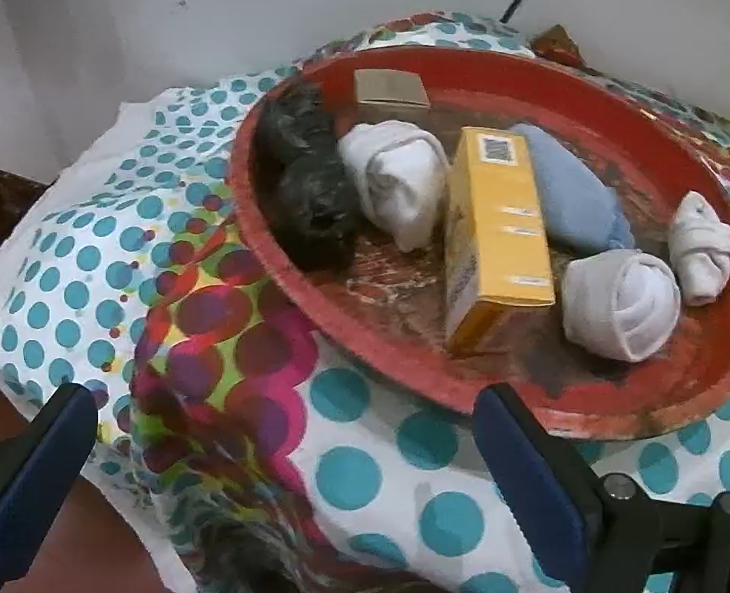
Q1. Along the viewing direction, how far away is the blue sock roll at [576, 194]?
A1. I'd say 24.0 cm.

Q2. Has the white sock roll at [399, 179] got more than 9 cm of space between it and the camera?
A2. Yes.

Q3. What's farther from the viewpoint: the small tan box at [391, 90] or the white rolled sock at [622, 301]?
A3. I'd go with the small tan box.

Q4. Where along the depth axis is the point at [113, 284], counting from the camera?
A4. 35.3 cm.

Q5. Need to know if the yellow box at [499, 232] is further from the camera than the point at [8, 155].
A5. No.

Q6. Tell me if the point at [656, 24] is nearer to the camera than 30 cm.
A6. No.

